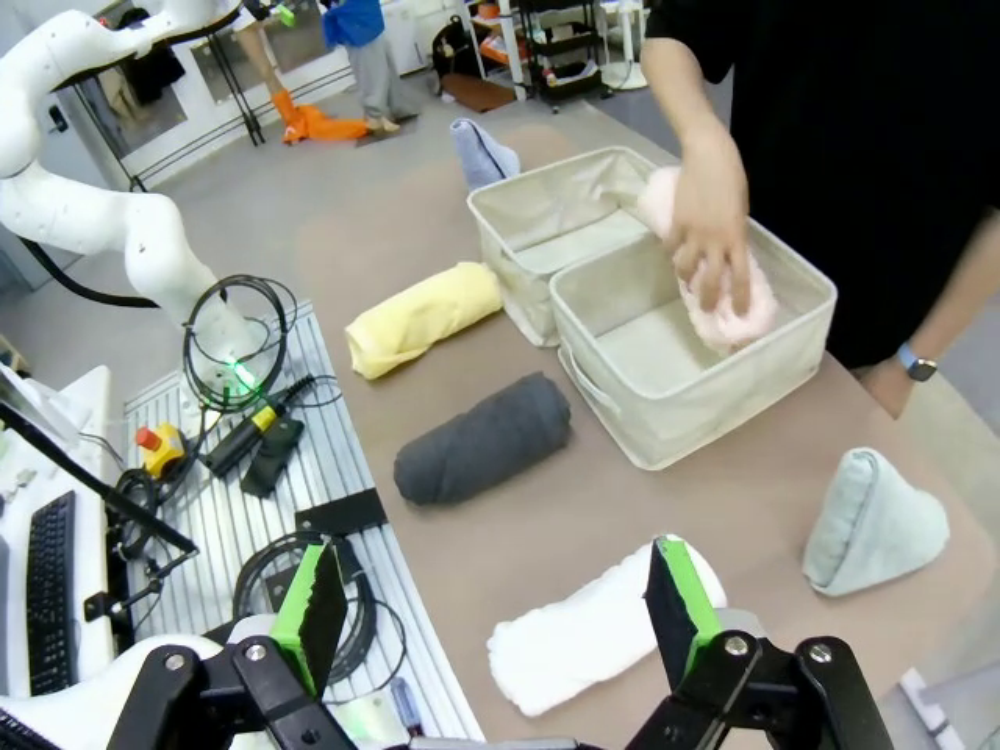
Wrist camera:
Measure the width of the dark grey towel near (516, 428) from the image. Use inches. 3.4 inches
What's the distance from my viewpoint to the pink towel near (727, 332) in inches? 23.5 inches
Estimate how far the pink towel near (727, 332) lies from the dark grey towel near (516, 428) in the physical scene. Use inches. 10.2 inches
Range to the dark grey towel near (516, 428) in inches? 24.3 inches
